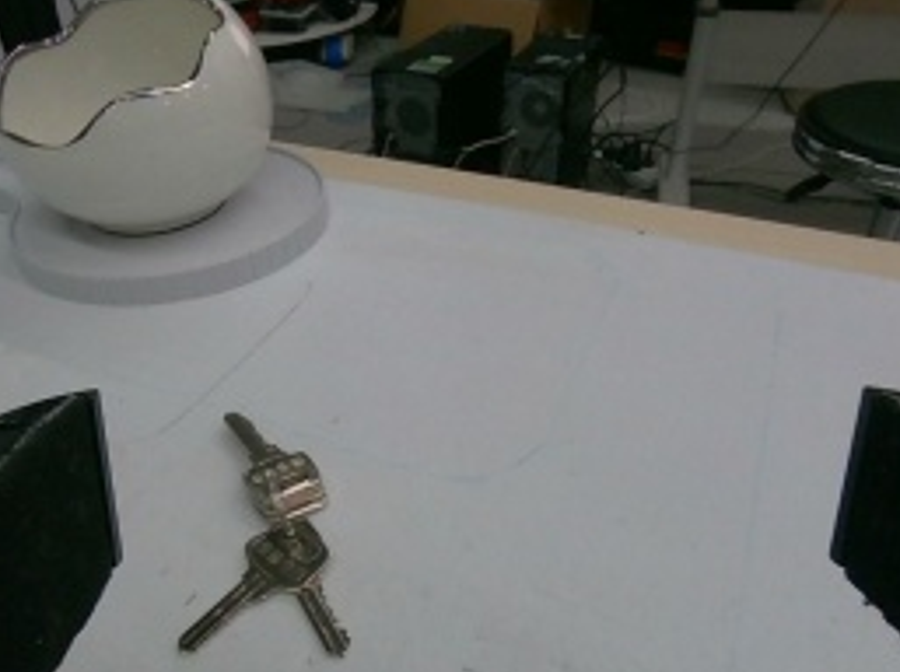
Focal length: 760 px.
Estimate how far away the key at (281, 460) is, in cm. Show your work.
Physical size: about 2.0 cm
Opposite edges: (246, 472), (303, 453)
Apparent size = sqrt((303 - 246)^2 + (472 - 453)^2) = 60 px
Depth = focal length * physical size / apparent size = 760 * 2.0 / 60 = 25.3 cm
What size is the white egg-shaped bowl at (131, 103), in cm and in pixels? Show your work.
Physical size: about 12.5 cm
Opposite edges: (24, 186), (254, 44)
Apparent size = sqrt((254 - 24)^2 + (186 - 44)^2) = 270 px
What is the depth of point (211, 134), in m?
0.342
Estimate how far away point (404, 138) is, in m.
1.680
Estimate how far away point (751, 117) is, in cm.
205.1
